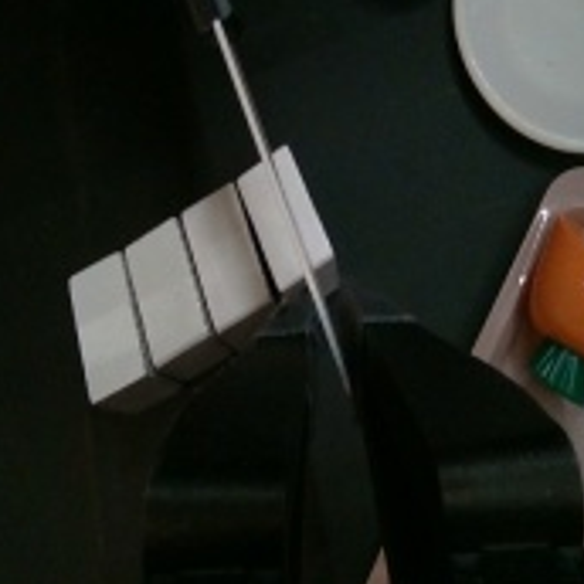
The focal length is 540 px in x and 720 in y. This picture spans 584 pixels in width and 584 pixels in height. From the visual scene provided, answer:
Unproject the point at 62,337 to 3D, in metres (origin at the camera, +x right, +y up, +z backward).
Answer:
(-0.098, -0.014, -0.230)

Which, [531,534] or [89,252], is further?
[89,252]

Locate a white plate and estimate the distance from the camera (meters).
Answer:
[582,1], 0.219 meters

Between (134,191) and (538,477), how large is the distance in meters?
0.205

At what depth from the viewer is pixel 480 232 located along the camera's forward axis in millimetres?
209

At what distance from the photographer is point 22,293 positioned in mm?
238

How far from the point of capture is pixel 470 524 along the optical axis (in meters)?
0.072

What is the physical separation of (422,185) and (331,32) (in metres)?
0.071

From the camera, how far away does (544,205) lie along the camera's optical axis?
200 mm

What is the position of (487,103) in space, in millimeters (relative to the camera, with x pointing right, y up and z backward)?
(83, 60, -220)

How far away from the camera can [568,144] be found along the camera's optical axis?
20.5cm

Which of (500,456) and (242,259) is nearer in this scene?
(500,456)

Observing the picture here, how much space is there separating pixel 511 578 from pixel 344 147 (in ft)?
0.567

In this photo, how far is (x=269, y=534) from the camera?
72 millimetres

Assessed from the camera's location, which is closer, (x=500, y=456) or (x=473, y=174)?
(x=500, y=456)

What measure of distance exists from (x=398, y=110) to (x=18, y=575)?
0.208 meters

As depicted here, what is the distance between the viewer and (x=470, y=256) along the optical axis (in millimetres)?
208

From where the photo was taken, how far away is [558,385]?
0.181m

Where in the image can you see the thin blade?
(273,171)
